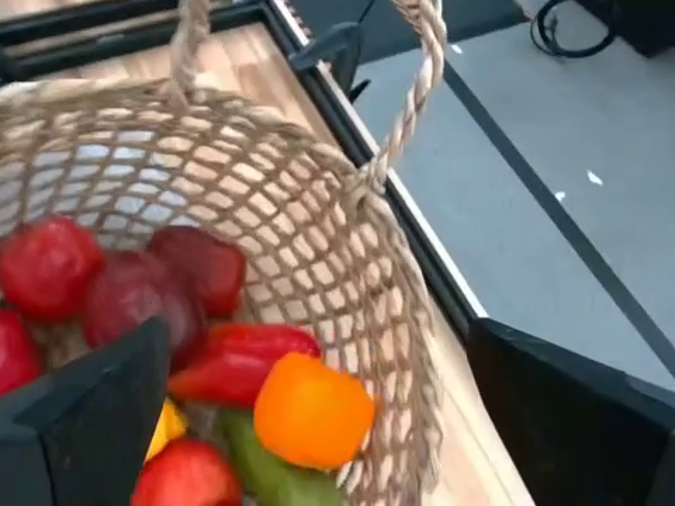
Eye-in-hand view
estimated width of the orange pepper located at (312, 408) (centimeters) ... 7.2
